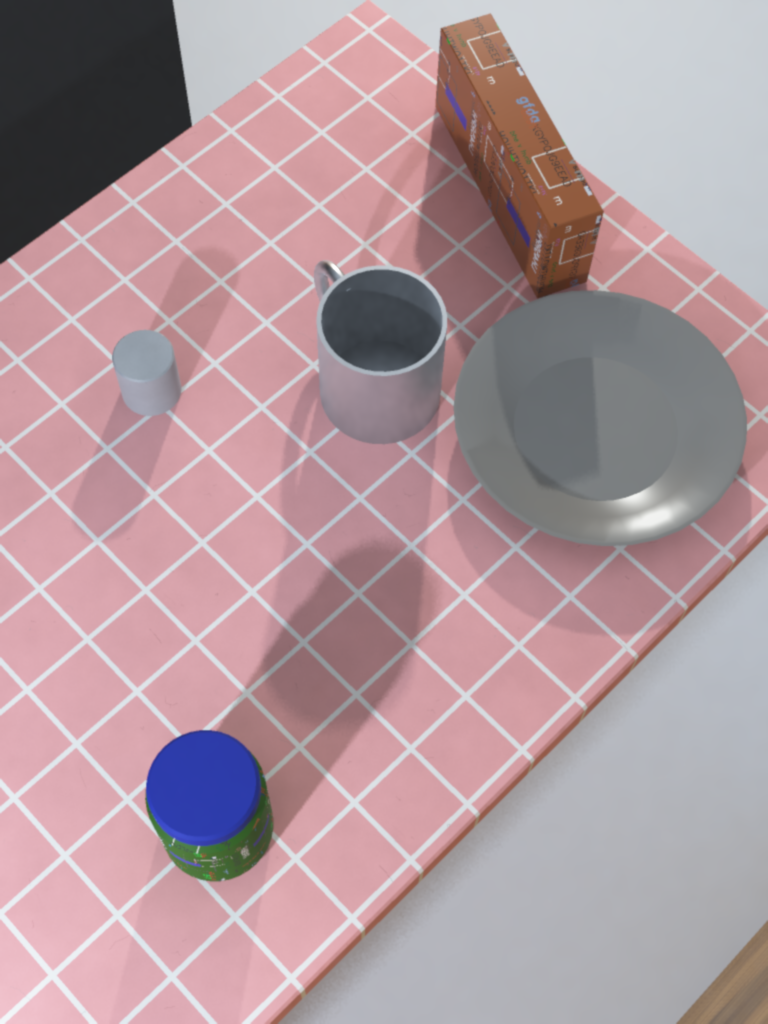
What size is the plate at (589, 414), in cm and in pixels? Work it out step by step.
Real size ≈ 19.8 cm
Edge pixels: (457, 382), (743, 453)
Size in pixels = sqrt((743 - 457)^2 + (453 - 382)^2) = 295 px
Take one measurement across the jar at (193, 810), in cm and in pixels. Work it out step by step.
Real size ≈ 6.6 cm
Edge pixels: (152, 824), (266, 786)
Size in pixels = sqrt((266 - 152)^2 + (824 - 786)^2) = 120 px
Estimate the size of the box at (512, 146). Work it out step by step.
Real size ≈ 21.0 cm
Edge pixels: (449, 26), (584, 282)
Size in pixels = sqrt((584 - 449)^2 + (282 - 26)^2) = 289 px
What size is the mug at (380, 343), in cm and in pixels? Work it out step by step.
Real size ≈ 12.1 cm
Edge pixels: (380, 266), (380, 443)
Size in pixels = 443 - 266 = 177 px
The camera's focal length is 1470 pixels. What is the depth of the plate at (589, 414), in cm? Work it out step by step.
Depth = focal length * real size / size in pixels = 1470 * 19.8 / 295 = 98.7 cm
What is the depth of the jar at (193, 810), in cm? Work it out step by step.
Depth = focal length * real size / size in pixels = 1470 * 6.6 / 120 = 80.8 cm
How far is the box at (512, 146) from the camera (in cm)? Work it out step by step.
Depth = focal length * real size / size in pixels = 1470 * 21.0 / 289 = 106.8 cm
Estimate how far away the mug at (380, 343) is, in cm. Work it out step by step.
Depth = focal length * real size / size in pixels = 1470 * 12.1 / 177 = 100.5 cm
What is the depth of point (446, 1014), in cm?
147.8
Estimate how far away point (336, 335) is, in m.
1.013
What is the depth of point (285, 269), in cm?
107.7
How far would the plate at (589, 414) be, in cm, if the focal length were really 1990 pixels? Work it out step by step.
Depth = focal length * real size / size in pixels = 1990 * 19.8 / 295 = 133.6 cm
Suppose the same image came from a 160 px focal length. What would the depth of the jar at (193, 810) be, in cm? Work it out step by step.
Depth = focal length * real size / size in pixels = 160 * 6.6 / 120 = 8.8 cm
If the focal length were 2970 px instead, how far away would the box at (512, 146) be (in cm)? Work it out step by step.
Depth = focal length * real size / size in pixels = 2970 * 21.0 / 289 = 215.8 cm
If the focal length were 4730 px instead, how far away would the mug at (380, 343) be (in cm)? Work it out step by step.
Depth = focal length * real size / size in pixels = 4730 * 12.1 / 177 = 323.4 cm
